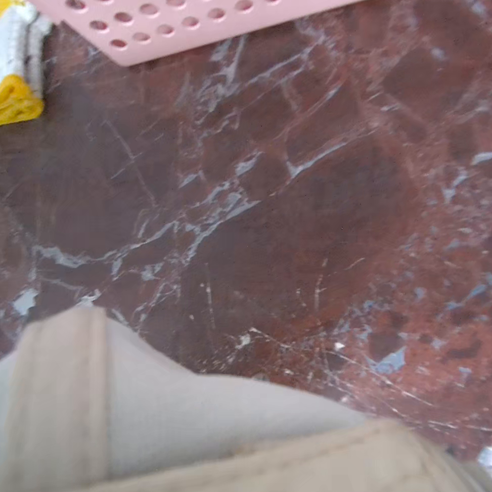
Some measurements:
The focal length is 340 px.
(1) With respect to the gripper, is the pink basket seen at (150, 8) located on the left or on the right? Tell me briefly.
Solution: Measured against the claw, the pink basket seen at (150, 8) lies left.
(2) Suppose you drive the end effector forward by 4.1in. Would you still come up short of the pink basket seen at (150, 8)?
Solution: Yes.
